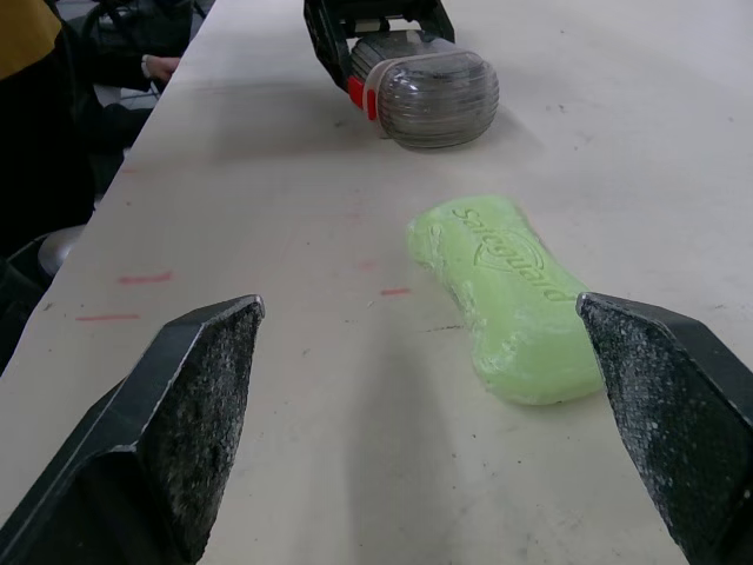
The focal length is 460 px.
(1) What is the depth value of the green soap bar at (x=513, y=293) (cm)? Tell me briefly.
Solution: The estimated depth of the green soap bar at (x=513, y=293) from the camera is 14.5 cm.
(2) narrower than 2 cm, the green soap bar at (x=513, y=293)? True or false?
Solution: false
